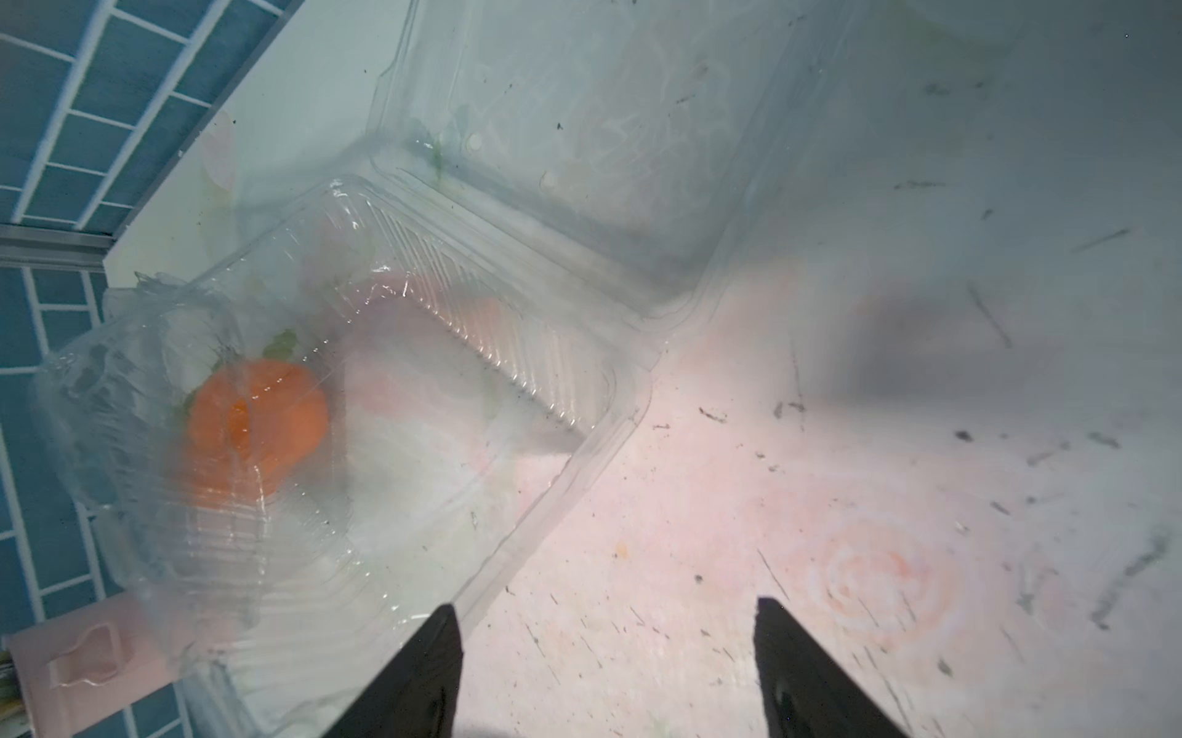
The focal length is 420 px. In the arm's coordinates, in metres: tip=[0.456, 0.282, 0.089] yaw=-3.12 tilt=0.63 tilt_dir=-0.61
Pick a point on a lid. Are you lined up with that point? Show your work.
Lid: pixel (605, 124)
Where the gripper would land if lowered vertically: (697, 506)
Offset right in the picture ≈ -0.039 m
Offset up in the picture ≈ 0.136 m
Picture right, in the arm's axes = (cos(yaw), sin(yaw)) = (cos(-3.12), sin(-3.12)) = (-1.000, -0.022)
Picture up, in the arm's axes = (-sin(yaw), cos(yaw)) = (0.022, -1.000)
Move = offset right * picture right + offset up * picture up = -0.039 * (-1.000, -0.022) + 0.136 * (0.022, -1.000) = (0.042, -0.135) m
Goal = tip + move = (0.456, 0.282) + (0.042, -0.135) = (0.498, 0.147) m
Length of the move = sqrt(0.042^2 + (-0.135)^2) = 0.141 m
Lined up (within 0.02 m)? 0.141 >= 0.02, so no
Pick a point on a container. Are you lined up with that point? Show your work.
Container: pixel (453, 313)
Where the gripper would land if lowered vertically: (697, 506)
Offset right in the picture ≈ -0.127 m
Offset up in the picture ≈ 0.070 m
Picture right, in the arm's axes = (cos(yaw), sin(yaw)) = (cos(-3.12), sin(-3.12)) = (-1.000, -0.022)
Picture up, in the arm's axes = (-sin(yaw), cos(yaw)) = (0.022, -1.000)
Move = offset right * picture right + offset up * picture up = -0.127 * (-1.000, -0.022) + 0.070 * (0.022, -1.000) = (0.129, -0.067) m
Goal = tip + move = (0.456, 0.282) + (0.129, -0.067) = (0.585, 0.215) m
Length of the move = sqrt(0.129^2 + (-0.067)^2) = 0.145 m
Lined up (within 0.02 m)? 0.145 >= 0.02, so no
